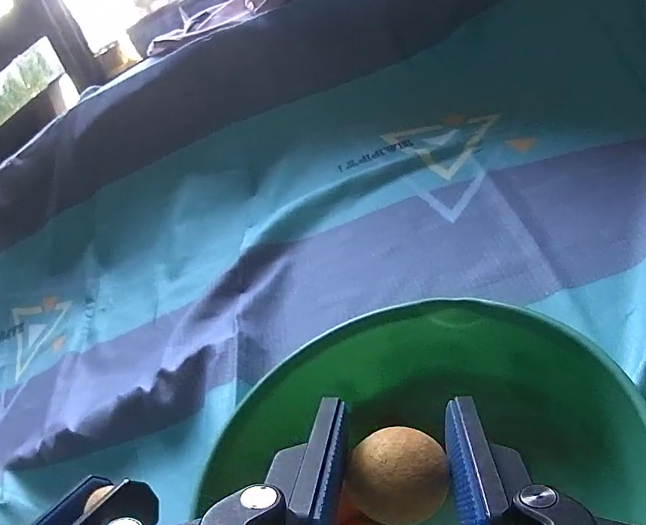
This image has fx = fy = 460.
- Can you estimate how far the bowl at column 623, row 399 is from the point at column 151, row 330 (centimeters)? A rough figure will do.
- My estimate is 42 cm.
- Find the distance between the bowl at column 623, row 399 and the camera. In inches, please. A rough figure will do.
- The camera is 6 in from the bowl at column 623, row 399.
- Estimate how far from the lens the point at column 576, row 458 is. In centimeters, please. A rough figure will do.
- Roughly 18 cm from the viewpoint.
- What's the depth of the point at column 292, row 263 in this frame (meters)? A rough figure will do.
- I'd say 0.42 m.
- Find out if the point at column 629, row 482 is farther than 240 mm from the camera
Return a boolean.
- False
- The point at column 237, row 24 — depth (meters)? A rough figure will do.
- I'd estimate 0.57 m.
